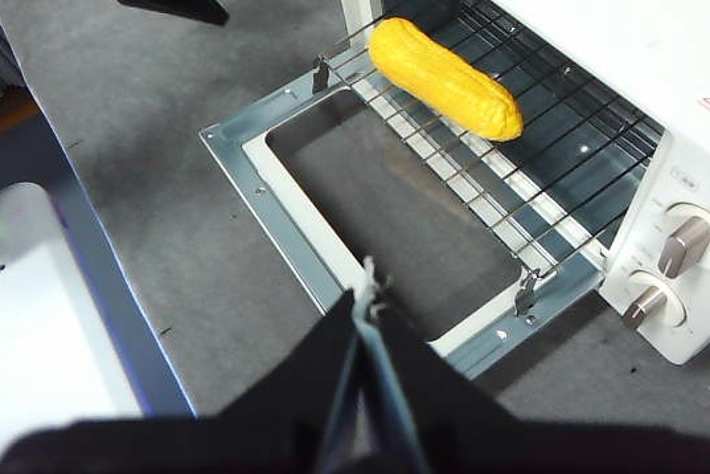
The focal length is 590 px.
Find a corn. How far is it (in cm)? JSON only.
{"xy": [417, 64], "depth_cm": 41.5}
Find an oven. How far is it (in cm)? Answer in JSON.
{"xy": [590, 196], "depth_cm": 44.0}
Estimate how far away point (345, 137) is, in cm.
53.2
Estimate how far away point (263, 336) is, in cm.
44.1
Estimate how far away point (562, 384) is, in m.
0.400
